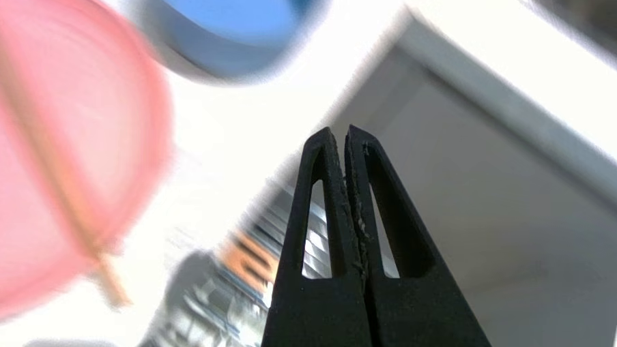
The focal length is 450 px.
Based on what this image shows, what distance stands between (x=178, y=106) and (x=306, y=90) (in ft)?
0.296

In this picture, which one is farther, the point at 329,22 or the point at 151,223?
the point at 329,22

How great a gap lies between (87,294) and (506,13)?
0.412 metres

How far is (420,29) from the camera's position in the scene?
385mm

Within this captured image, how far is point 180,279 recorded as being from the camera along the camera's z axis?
25.4cm

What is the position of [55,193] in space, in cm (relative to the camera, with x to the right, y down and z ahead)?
(-13.6, 1.1, 23.8)

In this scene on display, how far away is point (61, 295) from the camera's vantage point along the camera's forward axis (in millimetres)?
231

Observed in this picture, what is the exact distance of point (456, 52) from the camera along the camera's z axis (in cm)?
38.6

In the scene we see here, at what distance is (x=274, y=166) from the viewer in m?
0.290

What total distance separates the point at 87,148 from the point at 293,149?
125 millimetres

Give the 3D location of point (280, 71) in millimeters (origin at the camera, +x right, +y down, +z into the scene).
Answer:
(-21, -74, 321)

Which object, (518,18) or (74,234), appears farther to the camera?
(518,18)

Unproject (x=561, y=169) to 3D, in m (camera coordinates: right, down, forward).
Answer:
(0.255, -0.004, 0.446)

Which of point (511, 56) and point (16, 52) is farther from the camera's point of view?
point (511, 56)

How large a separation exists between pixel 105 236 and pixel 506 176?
41.9 cm

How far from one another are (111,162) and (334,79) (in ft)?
0.548

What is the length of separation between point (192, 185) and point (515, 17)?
340 mm

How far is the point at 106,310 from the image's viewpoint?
0.234 m

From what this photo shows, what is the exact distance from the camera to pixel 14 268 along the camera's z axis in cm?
21.9

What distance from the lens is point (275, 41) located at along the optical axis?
27.4 cm

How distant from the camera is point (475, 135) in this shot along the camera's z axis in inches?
18.39
